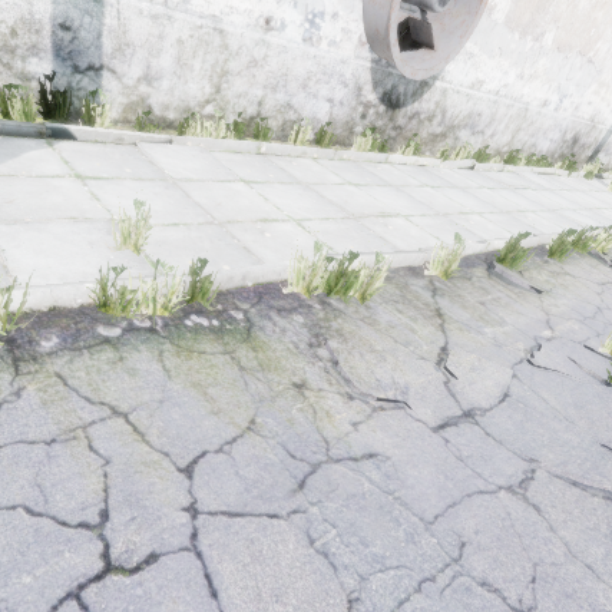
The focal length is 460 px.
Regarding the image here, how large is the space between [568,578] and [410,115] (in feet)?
29.9

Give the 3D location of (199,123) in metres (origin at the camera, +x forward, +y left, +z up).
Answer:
(6.54, 1.49, 2.44)

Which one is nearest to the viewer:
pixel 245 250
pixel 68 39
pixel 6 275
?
pixel 6 275

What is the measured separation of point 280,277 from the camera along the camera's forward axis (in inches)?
156

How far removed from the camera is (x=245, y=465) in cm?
225

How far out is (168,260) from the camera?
370 centimetres

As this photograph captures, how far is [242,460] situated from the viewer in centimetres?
226

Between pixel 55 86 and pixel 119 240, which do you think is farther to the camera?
pixel 55 86

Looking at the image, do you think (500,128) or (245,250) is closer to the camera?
(245,250)

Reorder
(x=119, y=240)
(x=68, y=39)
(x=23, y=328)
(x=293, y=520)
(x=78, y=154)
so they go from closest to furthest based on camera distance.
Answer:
1. (x=293, y=520)
2. (x=23, y=328)
3. (x=119, y=240)
4. (x=78, y=154)
5. (x=68, y=39)

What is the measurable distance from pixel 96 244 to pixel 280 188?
3.03 m

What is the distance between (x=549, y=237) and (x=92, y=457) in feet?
24.8

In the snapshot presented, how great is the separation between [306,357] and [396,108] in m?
7.64

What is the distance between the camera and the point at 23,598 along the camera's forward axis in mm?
1423

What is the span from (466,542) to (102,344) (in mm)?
2292

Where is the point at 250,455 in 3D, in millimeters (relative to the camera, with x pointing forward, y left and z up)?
(2310, 299, -790)

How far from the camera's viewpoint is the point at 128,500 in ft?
6.12

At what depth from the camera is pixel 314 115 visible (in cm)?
825

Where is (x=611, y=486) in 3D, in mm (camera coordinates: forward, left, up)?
(2966, -1903, -1156)

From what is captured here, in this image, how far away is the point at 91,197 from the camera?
4128mm

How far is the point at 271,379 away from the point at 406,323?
1.65 m

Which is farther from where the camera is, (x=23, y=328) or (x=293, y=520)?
(x=23, y=328)

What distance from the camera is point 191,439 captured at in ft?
7.44
